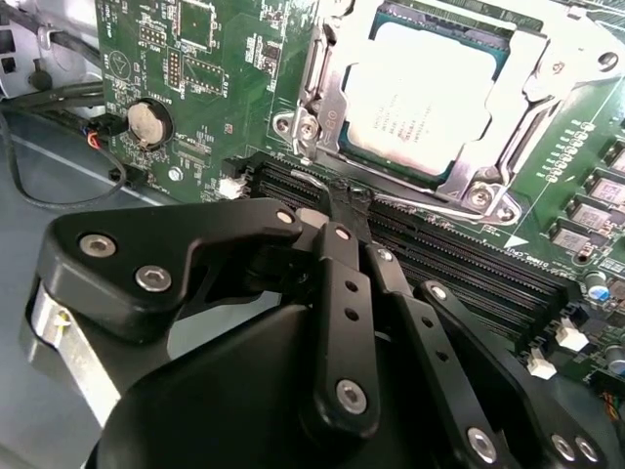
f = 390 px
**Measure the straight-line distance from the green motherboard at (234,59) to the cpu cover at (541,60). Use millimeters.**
Roughly 108 mm

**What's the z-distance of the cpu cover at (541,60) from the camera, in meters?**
Roughly 0.113 m

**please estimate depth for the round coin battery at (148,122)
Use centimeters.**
Roughly 17.9 cm

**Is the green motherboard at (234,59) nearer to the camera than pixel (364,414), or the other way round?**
Pixel (364,414)

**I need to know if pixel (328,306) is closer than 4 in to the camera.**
Yes

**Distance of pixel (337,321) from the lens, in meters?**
Roughly 0.078 m

